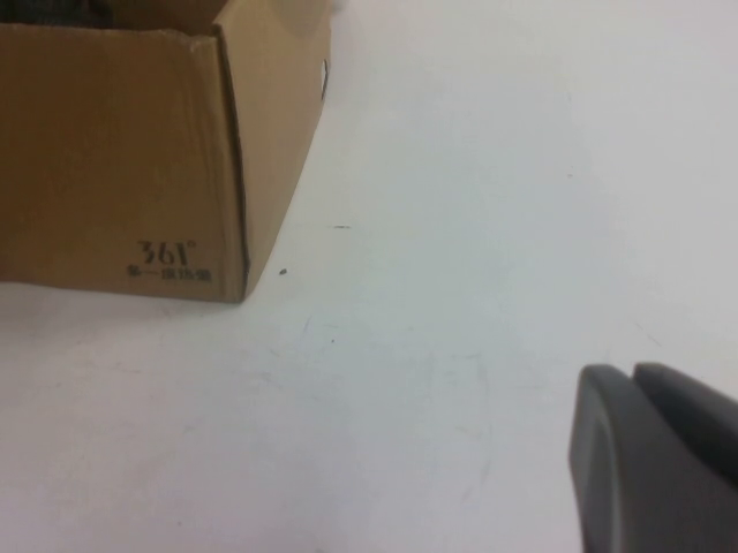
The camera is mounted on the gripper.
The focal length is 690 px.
Looking at this photo, what's the depth of pixel (x=385, y=36)? 56.0 centimeters
I need to know which of pixel (x=420, y=494) and pixel (x=513, y=348) is farther from the camera. pixel (x=513, y=348)
Find the depth of the shoe box @ (x=140, y=151). 26.3 centimeters
At what distance from the camera does pixel (x=543, y=277) appear? 33.5 centimeters
Is the separation between pixel (x=69, y=430) and the camera under 10 centimeters? (Y/N) N
Tell me the distance from the camera to pixel (x=246, y=216). 28.4 centimeters
From this vantage point, how far off is pixel (x=325, y=533)? 23.3 centimeters
